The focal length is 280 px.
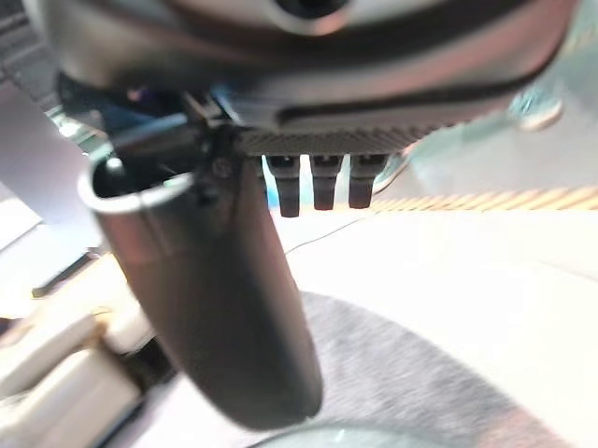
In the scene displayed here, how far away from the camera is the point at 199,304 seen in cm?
6.2

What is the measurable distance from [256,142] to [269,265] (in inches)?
1.14

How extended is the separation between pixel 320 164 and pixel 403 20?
9.5cm

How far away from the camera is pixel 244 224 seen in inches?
2.43

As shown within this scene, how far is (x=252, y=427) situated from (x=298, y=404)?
16 mm

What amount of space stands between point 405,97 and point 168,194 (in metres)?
0.045

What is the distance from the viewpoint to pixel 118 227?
2.06 inches

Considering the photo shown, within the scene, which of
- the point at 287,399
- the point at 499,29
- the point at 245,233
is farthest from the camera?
the point at 287,399

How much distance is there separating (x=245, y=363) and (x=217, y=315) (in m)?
0.019

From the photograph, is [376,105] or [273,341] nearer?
[376,105]

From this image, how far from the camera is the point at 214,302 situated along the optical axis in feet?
0.207

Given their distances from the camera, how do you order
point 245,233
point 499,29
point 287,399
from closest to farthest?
point 499,29 → point 245,233 → point 287,399

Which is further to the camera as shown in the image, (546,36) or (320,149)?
(320,149)

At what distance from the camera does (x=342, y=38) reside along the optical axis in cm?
4.0

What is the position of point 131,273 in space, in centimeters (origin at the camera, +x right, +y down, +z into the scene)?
(-3.3, 0.8, 5.7)

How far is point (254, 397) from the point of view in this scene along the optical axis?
8.1 cm

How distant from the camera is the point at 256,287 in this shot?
0.066 metres

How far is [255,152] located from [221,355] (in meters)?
0.051

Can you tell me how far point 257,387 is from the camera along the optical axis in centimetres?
8.0

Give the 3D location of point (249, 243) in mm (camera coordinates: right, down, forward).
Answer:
(-11, 2, 63)

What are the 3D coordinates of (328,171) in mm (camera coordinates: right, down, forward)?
(15, -31, 140)

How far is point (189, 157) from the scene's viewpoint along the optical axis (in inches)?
2.16

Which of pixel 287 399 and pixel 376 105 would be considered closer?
pixel 376 105
